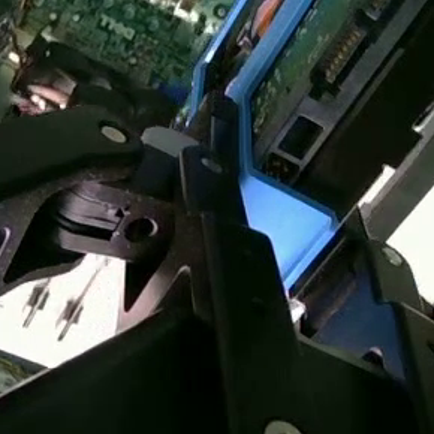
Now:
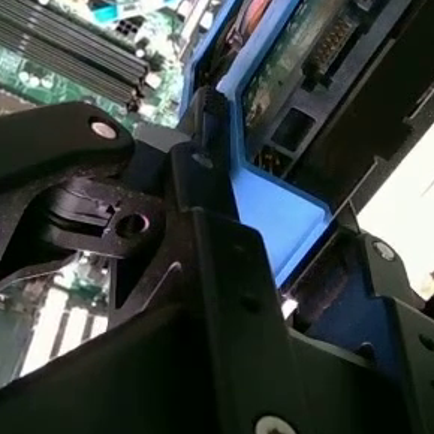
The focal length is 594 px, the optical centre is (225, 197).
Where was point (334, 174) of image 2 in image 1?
moved
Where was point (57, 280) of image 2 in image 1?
hidden
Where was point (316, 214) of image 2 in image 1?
moved
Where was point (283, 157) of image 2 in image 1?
moved
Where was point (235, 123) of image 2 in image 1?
moved
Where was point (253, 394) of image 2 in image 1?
on the gripper
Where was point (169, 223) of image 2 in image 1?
on the gripper
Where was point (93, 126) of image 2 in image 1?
on the gripper
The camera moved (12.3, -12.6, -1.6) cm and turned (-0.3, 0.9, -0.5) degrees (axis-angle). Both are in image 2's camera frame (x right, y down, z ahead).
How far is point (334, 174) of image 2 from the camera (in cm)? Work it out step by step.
Same point in image 1: it moved, so can't triangulate
Estimated depth ≈ 13.8 cm
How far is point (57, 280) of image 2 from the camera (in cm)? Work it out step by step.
Same point in image 1: hidden, so can't triangulate
Estimated depth ≈ 48.9 cm
